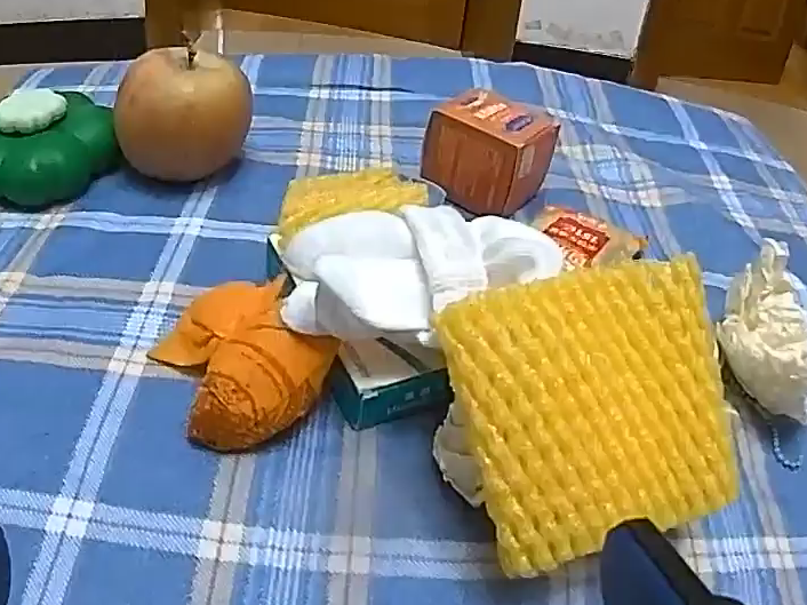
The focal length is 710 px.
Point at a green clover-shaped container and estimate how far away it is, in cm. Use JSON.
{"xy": [28, 148], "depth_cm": 31.7}
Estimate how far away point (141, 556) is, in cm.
19.3
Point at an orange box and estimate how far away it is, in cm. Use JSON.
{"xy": [492, 148], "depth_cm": 30.5}
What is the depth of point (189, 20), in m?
1.87
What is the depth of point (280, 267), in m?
0.28
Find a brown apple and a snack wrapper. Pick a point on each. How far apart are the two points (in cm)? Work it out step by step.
Brown apple: pixel (185, 111), depth ≈ 30.7 cm
Snack wrapper: pixel (589, 236), depth ≈ 28.8 cm
Difference across the image ≈ 18.7 cm
Depth difference = 30.7 - 28.8 = 1.9 cm
Total distance = sqrt(difference across the image^2 + depth difference^2) = sqrt(18.7^2 + 1.9^2) = 18.8 cm
